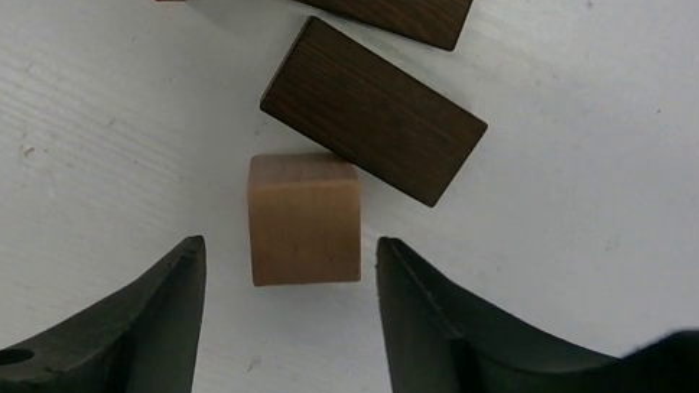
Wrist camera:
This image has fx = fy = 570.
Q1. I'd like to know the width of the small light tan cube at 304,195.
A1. That'd be about 2.9 centimetres.

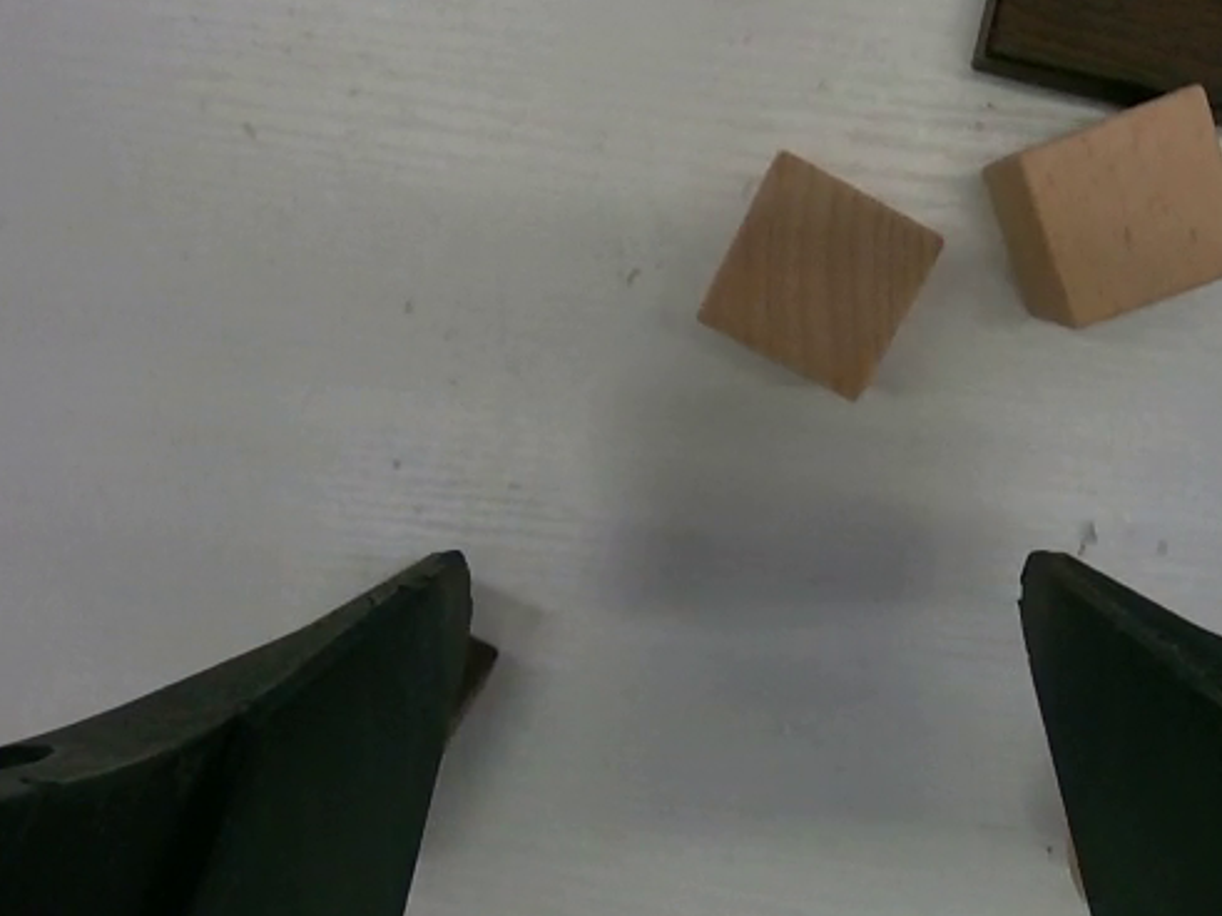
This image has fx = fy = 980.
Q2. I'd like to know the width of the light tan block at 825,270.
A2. That'd be about 2.9 centimetres.

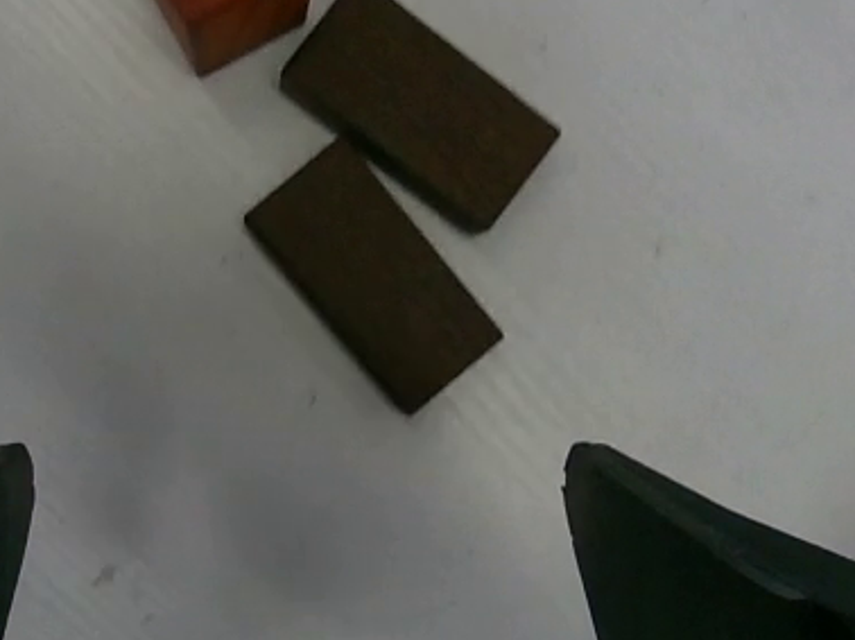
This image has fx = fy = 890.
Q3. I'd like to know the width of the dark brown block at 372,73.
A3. That'd be about 3.0 centimetres.

